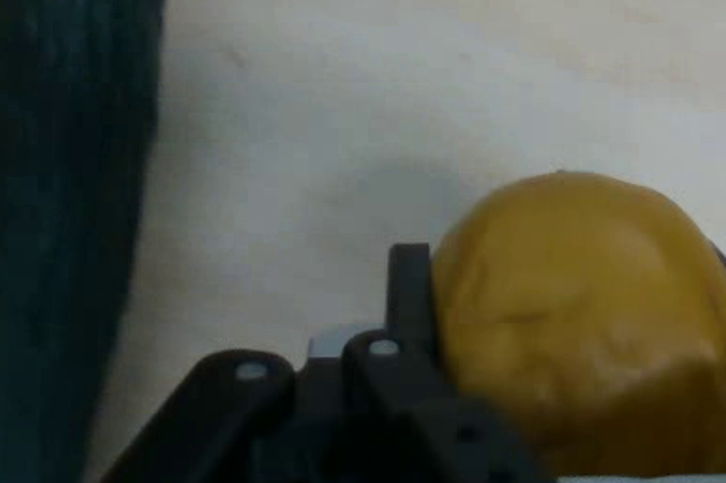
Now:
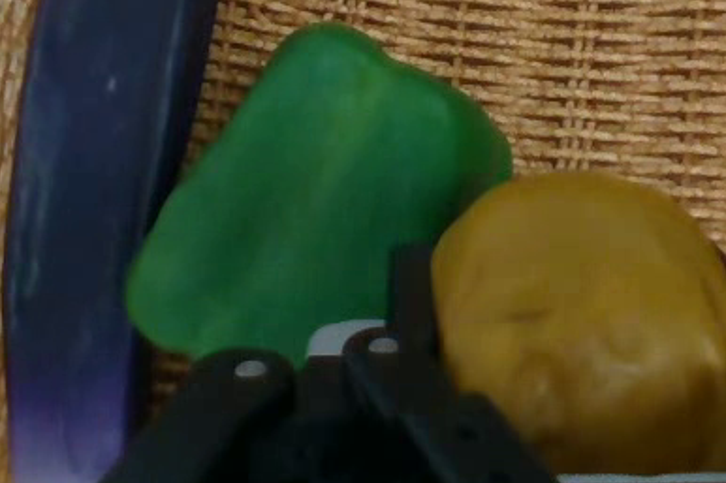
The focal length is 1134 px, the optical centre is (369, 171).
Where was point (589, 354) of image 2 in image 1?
moved
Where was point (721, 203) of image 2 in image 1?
out of view
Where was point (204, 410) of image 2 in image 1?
on the gripper
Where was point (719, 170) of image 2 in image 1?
out of view
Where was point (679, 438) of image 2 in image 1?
moved
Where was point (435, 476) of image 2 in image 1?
on the gripper
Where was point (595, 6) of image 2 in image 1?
out of view
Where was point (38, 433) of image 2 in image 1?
out of view
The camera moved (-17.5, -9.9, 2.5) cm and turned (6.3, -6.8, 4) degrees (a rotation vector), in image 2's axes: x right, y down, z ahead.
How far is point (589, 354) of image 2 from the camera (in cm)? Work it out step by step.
Same point in image 1: it moved, so can't triangulate
Depth ≈ 14.4 cm
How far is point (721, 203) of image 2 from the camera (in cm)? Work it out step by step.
Same point in image 1: out of view, so can't triangulate
Depth ≈ 24.9 cm
